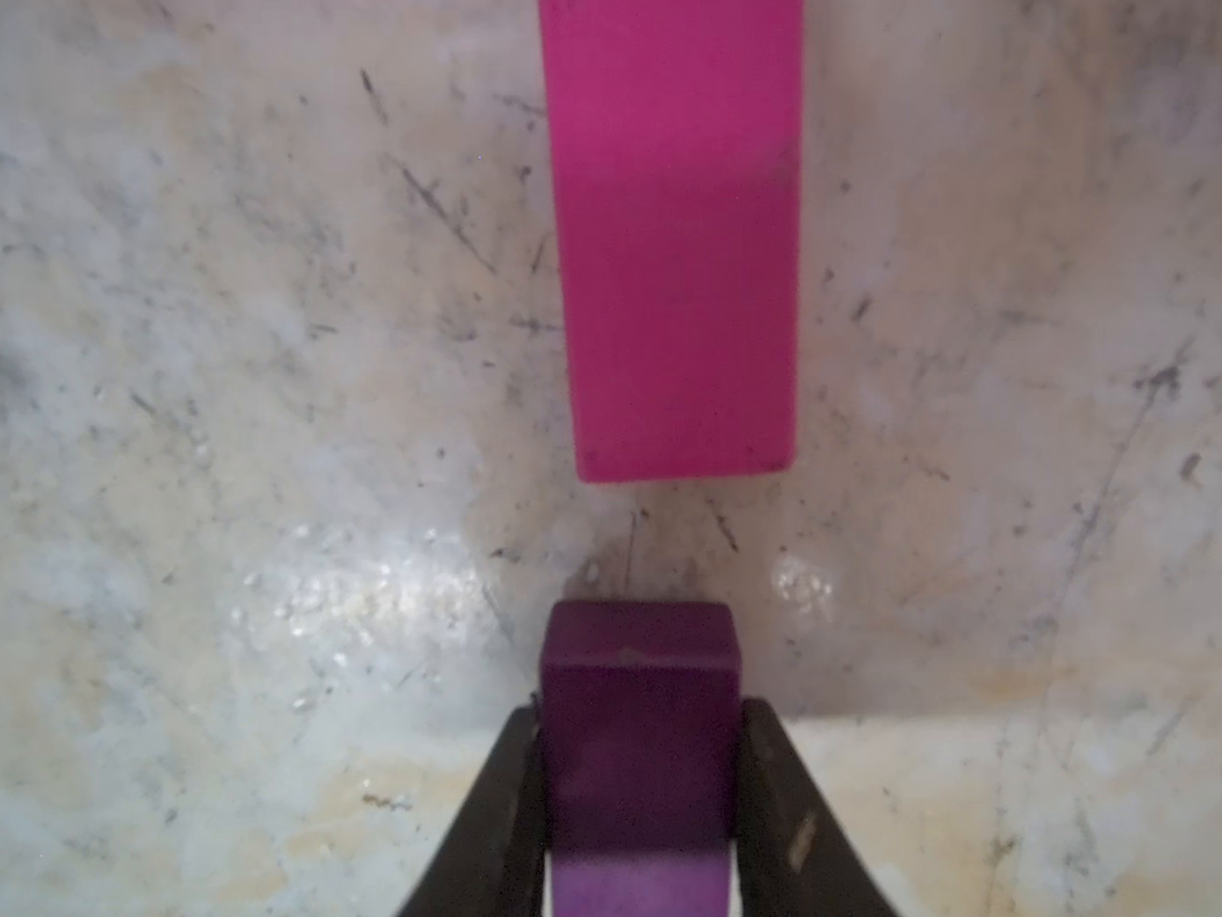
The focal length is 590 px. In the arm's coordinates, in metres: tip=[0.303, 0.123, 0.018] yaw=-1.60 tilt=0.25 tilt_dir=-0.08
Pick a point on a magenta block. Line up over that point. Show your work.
Magenta block: at (676, 188)
Where the gripper would land: (634, 756)
Error right in the image ~ 0.005 m
Error up in the image ~ 0.080 m
Image right, in the arm's axes = (cos(yaw), sin(yaw)) = (cos(-1.60), sin(-1.60)) = (-0.029, -1.000)
Image up, in the arm's axes = (-sin(yaw), cos(yaw)) = (1.000, -0.029)
Move = error right * image right + error up * image up = 0.005 * (-0.029, -1.000) + 0.080 * (1.000, -0.029) = (0.080, -0.007) m
Target = tip + move = (0.303, 0.123) + (0.080, -0.007) = (0.383, 0.116) m
Length of the move = sqrt(0.080**2 + (-0.007)**2) = 0.080 m
Lined up already (within 0.02 m)? 0.080 >= 0.02, so no
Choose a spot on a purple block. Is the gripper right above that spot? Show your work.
Purple block: at (639, 656)
Where the gripper would land: (634, 756)
Error right in the image ~ 0.000 m
Error up in the image ~ 0.019 m
Image right, in the arm's axes = (cos(yaw), sin(yaw)) = (cos(-1.60), sin(-1.60)) = (-0.029, -1.000)
Image up, in the arm's axes = (-sin(yaw), cos(yaw)) = (1.000, -0.029)
Move = error right * image right + error up * image up = 0.000 * (-0.029, -1.000) + 0.019 * (1.000, -0.029) = (0.019, -0.001) m
Target = tip + move = (0.303, 0.123) + (0.019, -0.001) = (0.322, 0.122) m
Length of the move = sqrt(0.019**2 + (-0.001)**2) = 0.019 m
Lined up (within 0.02 m)? 0.019 < 0.02, so yes
